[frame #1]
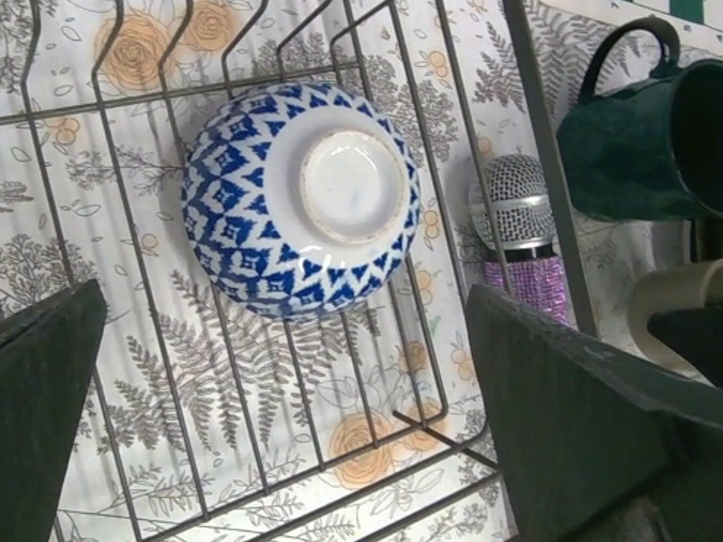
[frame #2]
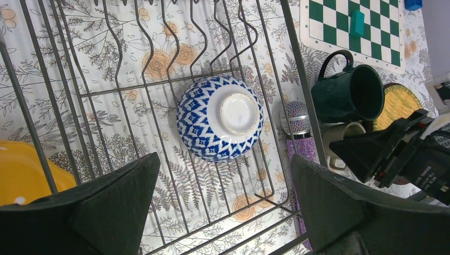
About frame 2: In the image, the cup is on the right.
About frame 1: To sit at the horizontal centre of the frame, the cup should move left.
